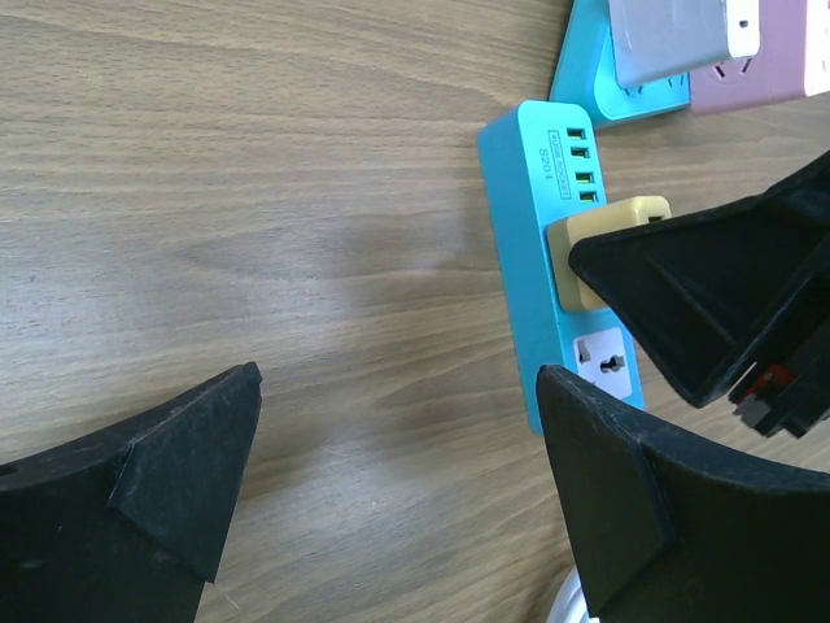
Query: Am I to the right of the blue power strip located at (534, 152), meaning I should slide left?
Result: No
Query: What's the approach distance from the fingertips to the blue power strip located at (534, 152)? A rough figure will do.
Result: 5in
